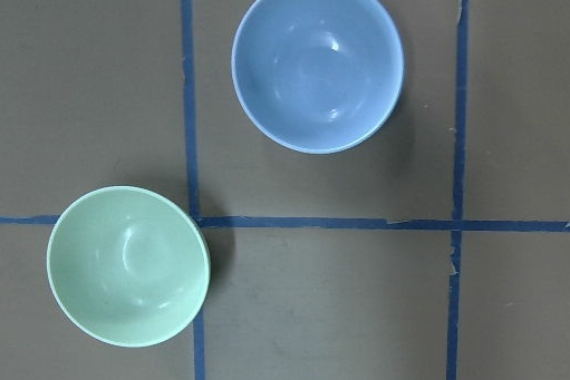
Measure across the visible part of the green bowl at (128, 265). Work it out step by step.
True span: about 13.4 cm
Opposite edges: (128, 186), (128, 347)
Span in pixels = 347 - 186 = 161 px
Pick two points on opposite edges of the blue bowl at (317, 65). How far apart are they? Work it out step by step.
True span: about 13.4 cm
Opposite edges: (231, 69), (404, 69)
Span in pixels = 404 - 231 = 173 px
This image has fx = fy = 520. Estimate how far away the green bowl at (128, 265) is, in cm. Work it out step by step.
Distance from the camera = focal length * true span / span in pixels = 520 * 13.4 / 161 = 43.3 cm
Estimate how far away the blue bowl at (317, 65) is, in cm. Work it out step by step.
Distance from the camera = focal length * true span / span in pixels = 520 * 13.4 / 173 = 40.3 cm
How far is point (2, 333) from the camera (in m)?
0.49
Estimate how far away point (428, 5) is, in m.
0.45
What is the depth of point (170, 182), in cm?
47.0
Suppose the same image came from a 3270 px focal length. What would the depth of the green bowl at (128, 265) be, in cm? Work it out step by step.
Distance from the camera = focal length * true span / span in pixels = 3270 * 13.4 / 161 = 272.2 cm
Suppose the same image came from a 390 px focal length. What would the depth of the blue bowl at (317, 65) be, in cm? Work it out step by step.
Distance from the camera = focal length * true span / span in pixels = 390 * 13.4 / 173 = 30.2 cm
